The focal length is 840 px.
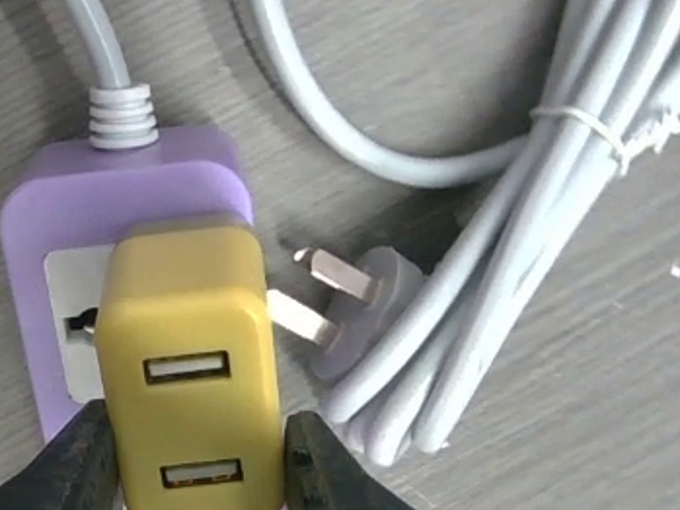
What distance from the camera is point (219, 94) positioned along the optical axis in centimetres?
19.6

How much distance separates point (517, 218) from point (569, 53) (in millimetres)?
40

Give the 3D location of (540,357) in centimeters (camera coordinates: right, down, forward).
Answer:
(5.4, 2.9, 24.2)

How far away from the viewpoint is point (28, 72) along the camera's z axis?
0.181m

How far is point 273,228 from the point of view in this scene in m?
0.208

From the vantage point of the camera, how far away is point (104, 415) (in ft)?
0.418

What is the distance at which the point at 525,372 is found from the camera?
0.242 metres

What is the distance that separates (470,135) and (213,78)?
66mm

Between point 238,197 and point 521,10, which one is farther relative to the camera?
point 521,10

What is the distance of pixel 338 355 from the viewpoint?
0.212 meters

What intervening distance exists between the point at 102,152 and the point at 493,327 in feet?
0.313

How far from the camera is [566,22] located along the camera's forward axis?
209mm

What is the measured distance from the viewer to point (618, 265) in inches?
9.52

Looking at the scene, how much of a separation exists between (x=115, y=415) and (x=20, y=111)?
93 mm

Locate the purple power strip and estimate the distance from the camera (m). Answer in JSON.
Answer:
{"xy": [125, 191], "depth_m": 0.154}

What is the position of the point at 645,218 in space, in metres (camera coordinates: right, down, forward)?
(0.080, -0.009, 0.240)

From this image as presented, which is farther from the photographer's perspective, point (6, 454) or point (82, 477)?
point (6, 454)

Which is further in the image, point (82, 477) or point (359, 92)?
point (359, 92)
